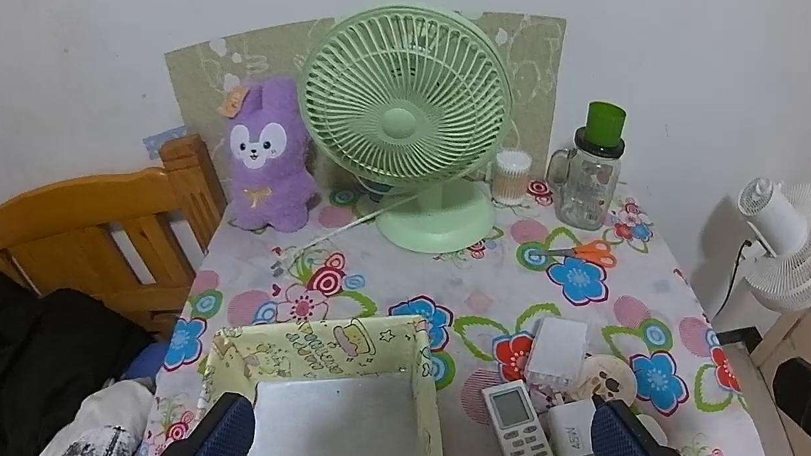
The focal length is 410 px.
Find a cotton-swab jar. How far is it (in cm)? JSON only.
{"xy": [511, 177], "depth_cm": 58.4}
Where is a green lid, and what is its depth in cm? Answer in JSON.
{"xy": [606, 125], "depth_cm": 45.9}
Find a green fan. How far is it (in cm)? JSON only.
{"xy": [405, 116], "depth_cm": 36.3}
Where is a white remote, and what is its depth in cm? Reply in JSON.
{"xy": [518, 439], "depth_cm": 35.1}
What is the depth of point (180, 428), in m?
0.374
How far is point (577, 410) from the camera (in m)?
0.350
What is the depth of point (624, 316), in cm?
46.4
